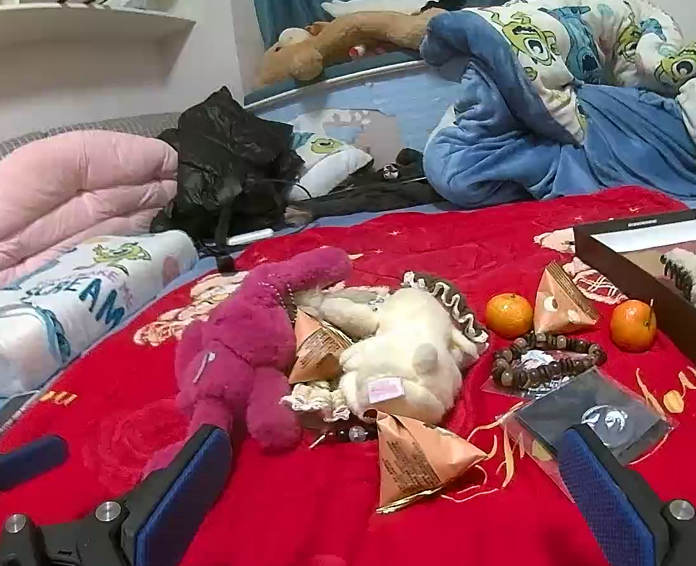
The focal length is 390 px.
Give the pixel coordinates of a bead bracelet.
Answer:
(547,361)

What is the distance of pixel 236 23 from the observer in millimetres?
1406

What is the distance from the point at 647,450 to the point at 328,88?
1497 millimetres

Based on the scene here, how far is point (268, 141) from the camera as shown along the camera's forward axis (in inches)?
50.95

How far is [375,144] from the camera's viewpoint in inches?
54.90

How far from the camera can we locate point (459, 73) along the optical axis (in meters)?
0.896

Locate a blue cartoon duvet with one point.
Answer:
(616, 86)

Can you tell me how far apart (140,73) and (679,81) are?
6.559 feet

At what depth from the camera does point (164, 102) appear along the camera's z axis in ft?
5.126

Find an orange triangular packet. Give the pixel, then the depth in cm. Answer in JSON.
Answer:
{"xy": [414, 460], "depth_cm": 16.4}

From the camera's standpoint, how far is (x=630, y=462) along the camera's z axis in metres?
0.137

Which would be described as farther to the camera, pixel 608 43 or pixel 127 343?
pixel 608 43

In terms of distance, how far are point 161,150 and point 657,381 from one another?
4.400ft

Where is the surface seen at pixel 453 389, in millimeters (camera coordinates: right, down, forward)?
(63, 64, 221)

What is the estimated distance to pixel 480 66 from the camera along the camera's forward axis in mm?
787

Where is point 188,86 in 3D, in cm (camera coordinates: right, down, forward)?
(-76.8, -92.4, 156.3)

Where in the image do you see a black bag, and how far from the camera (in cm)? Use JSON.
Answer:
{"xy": [231, 155], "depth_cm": 110.9}

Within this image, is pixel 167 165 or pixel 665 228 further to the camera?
pixel 167 165

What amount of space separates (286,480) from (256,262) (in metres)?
0.554

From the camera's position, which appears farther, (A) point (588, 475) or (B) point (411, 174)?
(B) point (411, 174)

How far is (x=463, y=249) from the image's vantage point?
1.761 feet
